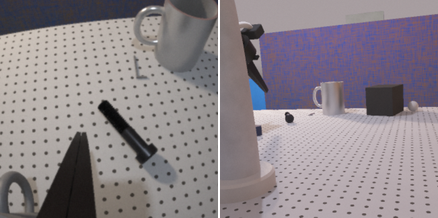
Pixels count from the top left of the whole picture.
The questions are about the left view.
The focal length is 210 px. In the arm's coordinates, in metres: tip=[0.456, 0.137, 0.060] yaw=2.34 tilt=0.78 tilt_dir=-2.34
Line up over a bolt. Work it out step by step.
Bolt: at (128, 132)
Going straight down, the gripper lands at: (89, 162)
Gap right in the image: about 0.043 m
Gap up in the image: about 0.028 m
Image right, in the arm's axes = (cos(yaw), sin(yaw)) = (cos(2.34), sin(2.34)) = (-0.696, 0.718)
Image up, in the arm's axes = (-sin(yaw), cos(yaw)) = (-0.718, -0.696)
Move = gap right * image right + gap up * image up = 0.043 * (-0.696, 0.718) + 0.028 * (-0.718, -0.696) = (-0.050, 0.011) m
New position = tip + move = (0.456, 0.137) + (-0.050, 0.011) = (0.406, 0.148) m
Distance to move = sqrt((-0.050)^2 + 0.011^2) = 0.051 m
Lined up before the move (within 0.02 m)? 0.051 >= 0.02, so no
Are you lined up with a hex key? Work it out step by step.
Hex key: at (136, 69)
Going straight down, the gripper lands at: (89, 162)
Gap right in the image: about 0.064 m
Gap up in the image: about 0.125 m
Image right, in the arm's axes = (cos(yaw), sin(yaw)) = (cos(2.34), sin(2.34)) = (-0.696, 0.718)
Image up, in the arm's axes = (-sin(yaw), cos(yaw)) = (-0.718, -0.696)
Move = gap right * image right + gap up * image up = 0.064 * (-0.696, 0.718) + 0.125 * (-0.718, -0.696) = (-0.134, -0.041) m
New position = tip + move = (0.456, 0.137) + (-0.134, -0.041) = (0.322, 0.096) m
Distance to move = sqrt((-0.134)^2 + (-0.041)^2) = 0.140 m
Lined up (within 0.02 m)? 0.140 >= 0.02, so no
